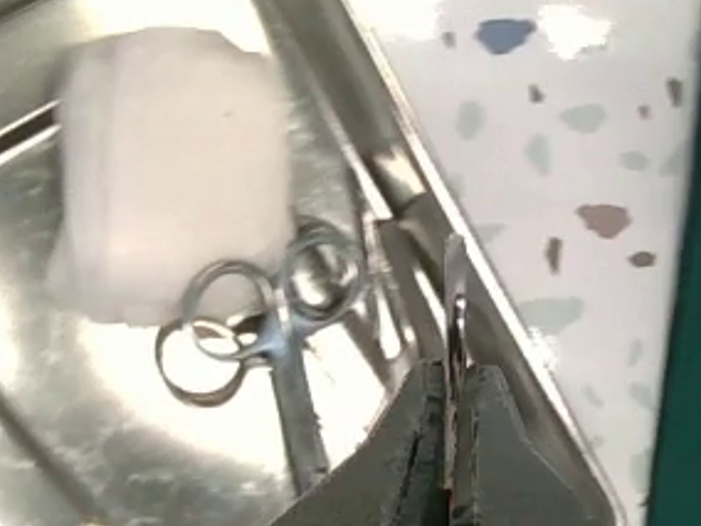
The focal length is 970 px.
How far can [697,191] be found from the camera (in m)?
0.321

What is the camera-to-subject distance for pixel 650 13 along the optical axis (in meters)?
0.304

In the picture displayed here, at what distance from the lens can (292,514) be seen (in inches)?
3.68

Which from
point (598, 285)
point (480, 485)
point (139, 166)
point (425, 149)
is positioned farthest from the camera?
point (598, 285)

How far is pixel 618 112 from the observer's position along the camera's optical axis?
0.308 meters

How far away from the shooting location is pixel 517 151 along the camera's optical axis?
0.985ft

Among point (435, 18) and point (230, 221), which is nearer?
point (230, 221)

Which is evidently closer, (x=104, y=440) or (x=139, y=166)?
(x=139, y=166)

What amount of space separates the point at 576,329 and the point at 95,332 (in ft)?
0.498

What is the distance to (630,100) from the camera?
0.309 metres

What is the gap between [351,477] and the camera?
0.101 meters

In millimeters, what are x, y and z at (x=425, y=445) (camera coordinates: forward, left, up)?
(109, -9, -20)

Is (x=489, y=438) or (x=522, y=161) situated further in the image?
(x=522, y=161)

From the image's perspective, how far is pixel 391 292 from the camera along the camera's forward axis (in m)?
0.295

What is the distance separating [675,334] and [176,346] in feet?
0.564

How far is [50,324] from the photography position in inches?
10.60

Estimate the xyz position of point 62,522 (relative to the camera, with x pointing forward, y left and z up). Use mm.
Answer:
(282, 77, -70)

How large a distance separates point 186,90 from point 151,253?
4.2cm

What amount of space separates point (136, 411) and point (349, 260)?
0.235 ft

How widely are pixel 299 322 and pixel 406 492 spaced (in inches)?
7.56

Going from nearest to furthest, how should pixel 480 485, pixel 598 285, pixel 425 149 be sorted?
pixel 480 485
pixel 425 149
pixel 598 285

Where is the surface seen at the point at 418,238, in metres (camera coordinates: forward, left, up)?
(0.292, -0.021, 0.008)

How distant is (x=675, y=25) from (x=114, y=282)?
0.194 m
